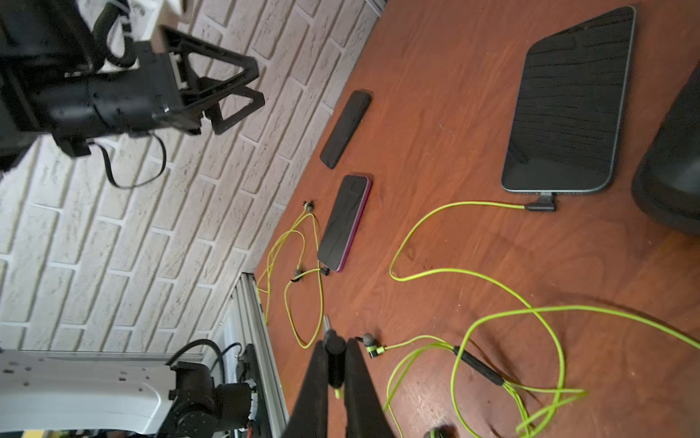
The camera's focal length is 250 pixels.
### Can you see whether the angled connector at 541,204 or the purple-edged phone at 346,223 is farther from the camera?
The purple-edged phone is the more distant one.

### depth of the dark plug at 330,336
About 8.8 cm from the camera.

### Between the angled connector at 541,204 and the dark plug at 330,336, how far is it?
Just about 20.2 cm.

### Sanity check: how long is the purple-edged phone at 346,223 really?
around 14.6 cm

